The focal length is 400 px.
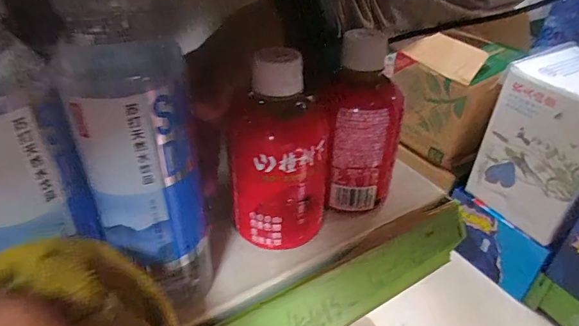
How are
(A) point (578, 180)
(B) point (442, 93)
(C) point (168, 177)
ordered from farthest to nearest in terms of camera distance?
(B) point (442, 93) → (A) point (578, 180) → (C) point (168, 177)

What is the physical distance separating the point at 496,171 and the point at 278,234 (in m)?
0.927

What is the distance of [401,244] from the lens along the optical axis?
1.019 feet

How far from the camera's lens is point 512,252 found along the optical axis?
3.468 ft

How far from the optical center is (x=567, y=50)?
0.933 metres

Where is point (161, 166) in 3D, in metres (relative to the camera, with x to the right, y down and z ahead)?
(-0.060, 0.002, 0.187)

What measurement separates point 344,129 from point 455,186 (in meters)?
1.023

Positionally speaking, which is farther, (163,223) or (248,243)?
(248,243)

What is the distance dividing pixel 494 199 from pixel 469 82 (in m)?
0.313

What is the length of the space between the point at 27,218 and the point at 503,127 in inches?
40.86

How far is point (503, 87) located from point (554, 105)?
0.400 feet

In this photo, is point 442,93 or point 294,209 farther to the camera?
point 442,93

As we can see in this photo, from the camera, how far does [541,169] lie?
93.1 centimetres

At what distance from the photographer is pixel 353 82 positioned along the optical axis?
27.8 centimetres

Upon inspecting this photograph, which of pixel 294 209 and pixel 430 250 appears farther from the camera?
pixel 430 250

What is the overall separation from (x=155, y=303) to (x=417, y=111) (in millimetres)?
1028

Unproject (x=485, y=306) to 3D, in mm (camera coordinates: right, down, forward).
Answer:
(516, 378, 1086)

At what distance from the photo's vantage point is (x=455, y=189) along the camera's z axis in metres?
1.173

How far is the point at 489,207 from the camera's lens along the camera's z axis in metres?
1.088

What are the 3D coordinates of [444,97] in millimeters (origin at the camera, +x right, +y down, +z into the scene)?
(403, -173, 1054)

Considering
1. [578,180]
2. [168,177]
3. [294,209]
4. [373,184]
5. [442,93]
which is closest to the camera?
[168,177]

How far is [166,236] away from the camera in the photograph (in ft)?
0.689

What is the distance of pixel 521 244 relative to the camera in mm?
1026
